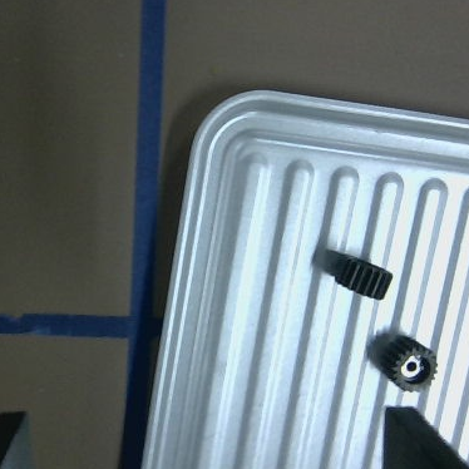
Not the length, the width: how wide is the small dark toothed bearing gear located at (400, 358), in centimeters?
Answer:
1.9 centimeters
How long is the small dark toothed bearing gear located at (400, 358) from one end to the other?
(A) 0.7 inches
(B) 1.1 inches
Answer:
B
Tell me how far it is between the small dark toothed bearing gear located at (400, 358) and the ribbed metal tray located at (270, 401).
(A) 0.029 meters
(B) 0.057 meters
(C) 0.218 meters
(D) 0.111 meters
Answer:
B
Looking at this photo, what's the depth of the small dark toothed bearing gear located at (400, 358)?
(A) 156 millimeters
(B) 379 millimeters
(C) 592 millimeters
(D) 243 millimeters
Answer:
D
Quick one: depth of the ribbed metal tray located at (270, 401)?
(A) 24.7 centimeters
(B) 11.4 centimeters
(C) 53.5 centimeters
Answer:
A
